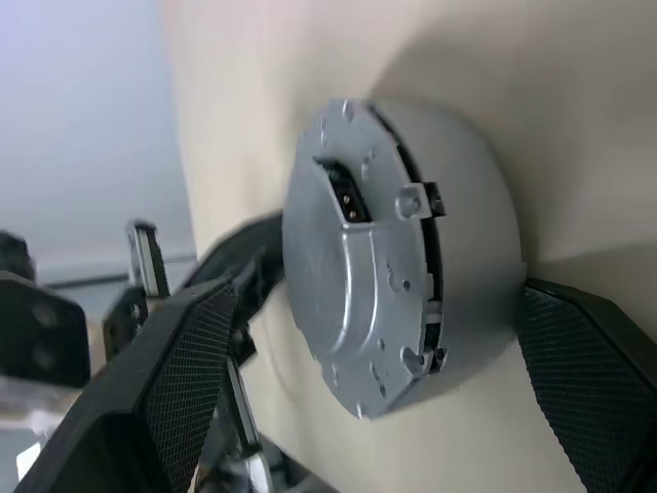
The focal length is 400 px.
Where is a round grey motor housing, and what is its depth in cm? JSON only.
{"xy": [404, 267], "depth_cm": 8.3}
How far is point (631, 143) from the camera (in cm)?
8.1
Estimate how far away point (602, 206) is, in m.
0.087
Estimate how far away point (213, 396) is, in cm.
8.4
